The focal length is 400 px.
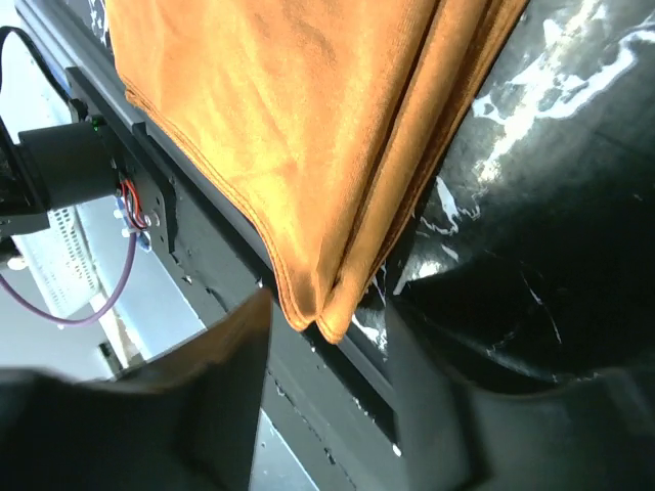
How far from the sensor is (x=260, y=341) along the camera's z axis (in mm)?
121

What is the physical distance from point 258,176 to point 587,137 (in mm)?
128

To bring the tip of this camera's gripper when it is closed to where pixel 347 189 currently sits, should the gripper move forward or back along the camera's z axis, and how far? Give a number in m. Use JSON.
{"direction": "back", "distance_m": 0.021}

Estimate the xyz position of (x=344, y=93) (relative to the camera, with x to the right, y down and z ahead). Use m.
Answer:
(0.004, -0.047, 0.120)

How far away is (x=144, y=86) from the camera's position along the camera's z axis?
9.25 inches

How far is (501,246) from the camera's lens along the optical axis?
10.9 centimetres

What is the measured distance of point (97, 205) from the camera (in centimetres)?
53.4

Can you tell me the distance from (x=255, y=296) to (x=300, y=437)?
6.66 inches

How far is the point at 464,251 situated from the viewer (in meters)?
0.12

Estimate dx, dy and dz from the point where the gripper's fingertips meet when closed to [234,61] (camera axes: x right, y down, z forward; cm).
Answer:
(-3.8, -9.6, 1.3)

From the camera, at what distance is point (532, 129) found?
0.301 feet

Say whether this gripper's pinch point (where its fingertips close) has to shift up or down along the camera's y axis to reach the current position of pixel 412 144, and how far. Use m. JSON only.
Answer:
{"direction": "up", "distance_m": 0.048}

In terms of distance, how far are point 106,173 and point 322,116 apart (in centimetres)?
26.0

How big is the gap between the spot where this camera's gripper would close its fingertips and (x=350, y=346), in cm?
4.7

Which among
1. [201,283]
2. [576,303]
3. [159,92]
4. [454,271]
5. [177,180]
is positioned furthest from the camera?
[201,283]

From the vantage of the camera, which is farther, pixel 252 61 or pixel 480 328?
pixel 252 61

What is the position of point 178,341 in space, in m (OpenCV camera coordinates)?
(-0.172, 0.103, 0.449)

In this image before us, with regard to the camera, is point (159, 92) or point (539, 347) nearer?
point (539, 347)

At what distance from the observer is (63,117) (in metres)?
0.44

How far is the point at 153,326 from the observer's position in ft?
1.76

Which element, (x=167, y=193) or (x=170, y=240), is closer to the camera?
(x=167, y=193)

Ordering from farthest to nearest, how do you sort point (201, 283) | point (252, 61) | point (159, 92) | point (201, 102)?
point (201, 283) > point (159, 92) > point (201, 102) > point (252, 61)

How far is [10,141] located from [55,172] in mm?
34

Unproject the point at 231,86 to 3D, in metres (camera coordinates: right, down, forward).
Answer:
(-0.043, -0.070, 0.172)

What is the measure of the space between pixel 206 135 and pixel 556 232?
0.557 ft

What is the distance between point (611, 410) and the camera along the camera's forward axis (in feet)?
0.11

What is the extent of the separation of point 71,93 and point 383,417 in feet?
1.33
